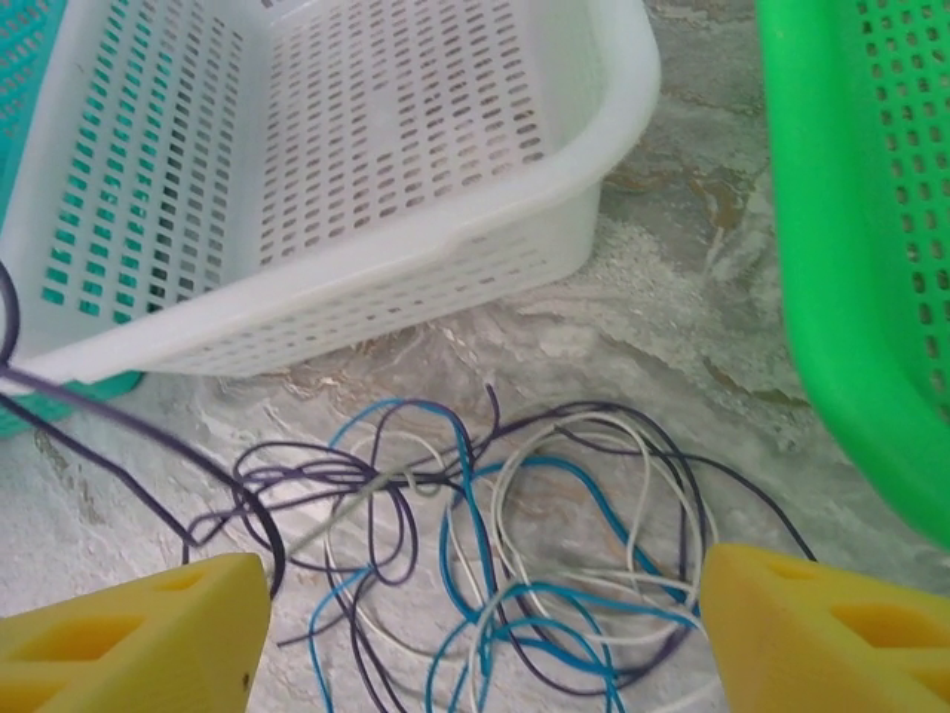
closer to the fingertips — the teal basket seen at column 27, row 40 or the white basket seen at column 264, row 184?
the white basket
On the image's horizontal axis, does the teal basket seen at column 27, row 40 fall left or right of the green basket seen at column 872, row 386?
left
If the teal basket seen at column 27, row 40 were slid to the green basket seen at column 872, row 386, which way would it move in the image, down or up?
down
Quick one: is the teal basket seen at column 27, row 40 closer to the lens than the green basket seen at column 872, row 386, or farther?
farther
